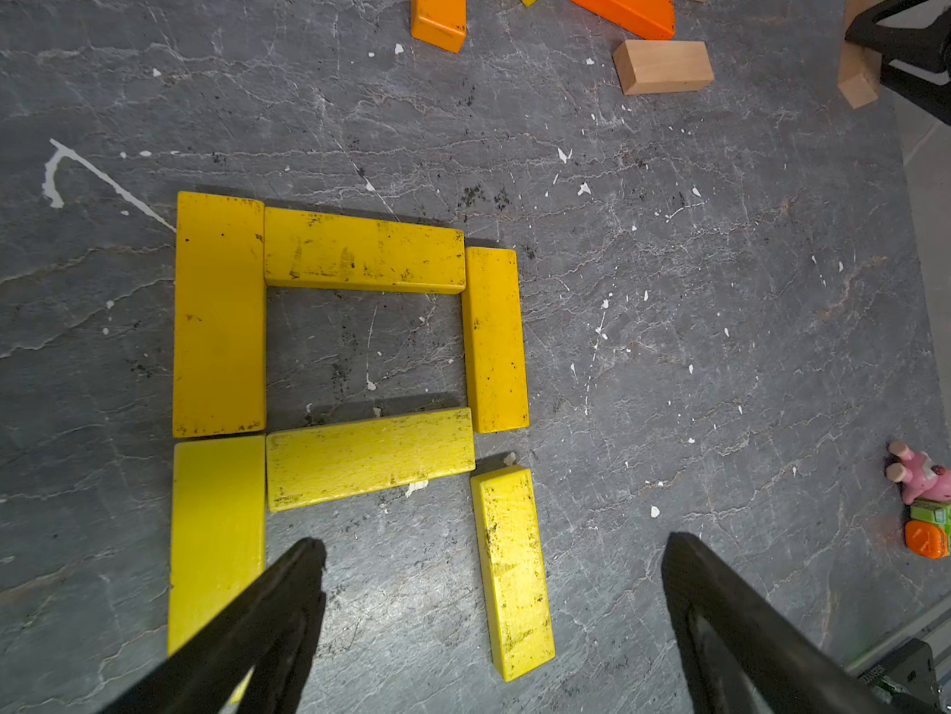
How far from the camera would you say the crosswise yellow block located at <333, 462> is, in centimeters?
17

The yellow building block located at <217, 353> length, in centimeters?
9

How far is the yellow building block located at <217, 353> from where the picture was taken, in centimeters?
16

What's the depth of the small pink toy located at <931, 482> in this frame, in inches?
15

